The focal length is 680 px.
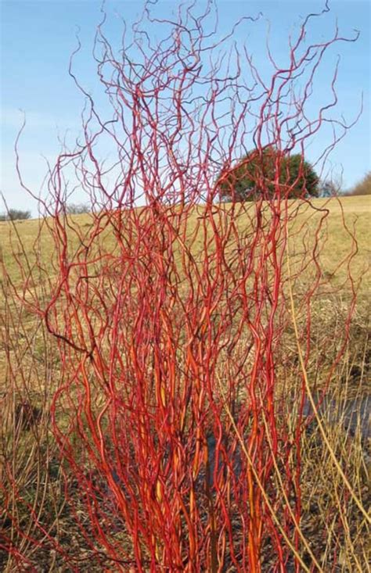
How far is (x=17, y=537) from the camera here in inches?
132

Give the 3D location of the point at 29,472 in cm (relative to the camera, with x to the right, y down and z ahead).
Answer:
(-83, 99, 360)

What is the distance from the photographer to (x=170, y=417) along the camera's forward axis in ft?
6.99

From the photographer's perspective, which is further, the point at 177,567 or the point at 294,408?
the point at 294,408

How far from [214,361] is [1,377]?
513 centimetres

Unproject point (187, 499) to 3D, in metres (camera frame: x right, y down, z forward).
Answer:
(0.01, 0.88, 2.79)

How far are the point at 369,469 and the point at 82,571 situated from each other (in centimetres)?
168

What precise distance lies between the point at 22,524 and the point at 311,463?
161cm

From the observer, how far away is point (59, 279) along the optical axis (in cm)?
234

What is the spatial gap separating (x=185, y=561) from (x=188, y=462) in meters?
0.59

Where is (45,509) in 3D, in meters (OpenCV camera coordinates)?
(-0.74, 1.19, 3.61)

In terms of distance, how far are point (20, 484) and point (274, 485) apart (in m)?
1.37

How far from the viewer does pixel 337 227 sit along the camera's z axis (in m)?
15.1

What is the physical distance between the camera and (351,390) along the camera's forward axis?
5883 millimetres

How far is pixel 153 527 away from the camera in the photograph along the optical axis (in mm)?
2217

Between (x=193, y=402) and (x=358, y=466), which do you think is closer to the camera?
(x=193, y=402)

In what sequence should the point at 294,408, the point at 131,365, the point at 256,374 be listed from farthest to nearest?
the point at 294,408 > the point at 131,365 > the point at 256,374

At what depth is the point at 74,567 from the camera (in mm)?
2865

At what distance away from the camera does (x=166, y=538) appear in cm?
208

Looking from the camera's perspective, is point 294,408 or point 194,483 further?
point 294,408

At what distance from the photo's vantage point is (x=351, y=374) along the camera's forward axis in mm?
6531

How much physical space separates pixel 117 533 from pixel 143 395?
157 centimetres

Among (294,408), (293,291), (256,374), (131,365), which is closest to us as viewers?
(256,374)
